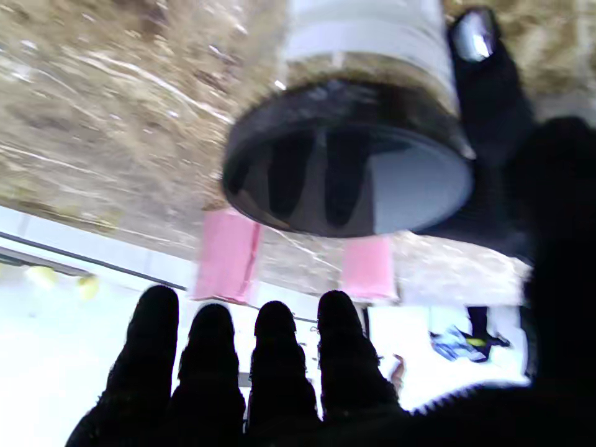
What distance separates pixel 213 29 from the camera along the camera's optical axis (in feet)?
0.548

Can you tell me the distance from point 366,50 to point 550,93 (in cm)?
15.8

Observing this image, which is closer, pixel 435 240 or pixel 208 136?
pixel 208 136

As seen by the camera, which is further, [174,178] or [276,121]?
[174,178]

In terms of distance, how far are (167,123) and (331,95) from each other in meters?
0.186

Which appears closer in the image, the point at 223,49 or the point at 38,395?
the point at 223,49

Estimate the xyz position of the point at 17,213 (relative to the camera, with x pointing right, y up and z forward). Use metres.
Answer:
(-0.443, 0.015, 0.516)

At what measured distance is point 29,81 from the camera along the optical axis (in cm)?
20.9

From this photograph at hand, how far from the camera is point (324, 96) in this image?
0.092 m

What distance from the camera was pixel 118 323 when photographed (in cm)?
61.6

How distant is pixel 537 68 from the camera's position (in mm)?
178

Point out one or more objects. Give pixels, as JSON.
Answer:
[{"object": "dark lid", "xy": [346, 168]}]

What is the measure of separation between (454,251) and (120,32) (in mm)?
423

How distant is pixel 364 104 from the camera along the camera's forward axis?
0.090 meters

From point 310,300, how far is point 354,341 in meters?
0.822

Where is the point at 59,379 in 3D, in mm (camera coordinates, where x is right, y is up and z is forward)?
(-374, -245, 515)

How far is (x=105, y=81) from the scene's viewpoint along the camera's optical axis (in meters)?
0.204

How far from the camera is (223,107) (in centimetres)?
22.2
